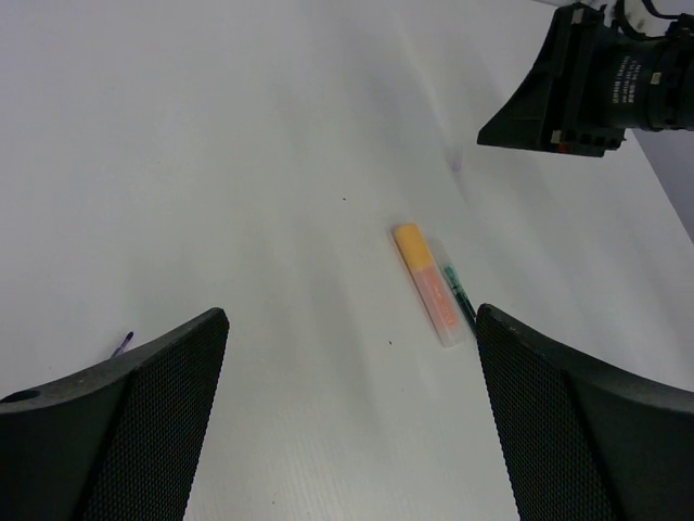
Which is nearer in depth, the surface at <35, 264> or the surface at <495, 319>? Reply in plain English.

Of the surface at <35, 264> and the surface at <495, 319>, the one in front from the camera's view is the surface at <495, 319>.

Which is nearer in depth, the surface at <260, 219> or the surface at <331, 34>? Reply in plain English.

Of the surface at <260, 219> and the surface at <331, 34>, the one in front from the camera's view is the surface at <260, 219>.

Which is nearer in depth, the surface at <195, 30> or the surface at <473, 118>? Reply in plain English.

Of the surface at <195, 30> and the surface at <473, 118>, the one in front from the camera's view is the surface at <195, 30>.

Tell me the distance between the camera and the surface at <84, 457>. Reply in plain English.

In camera coordinates, the surface at <84, 457> has a depth of 7.2 cm.

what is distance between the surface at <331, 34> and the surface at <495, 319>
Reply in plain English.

The Euclidean distance from the surface at <331, 34> to the surface at <495, 319> measures 44.7 cm.

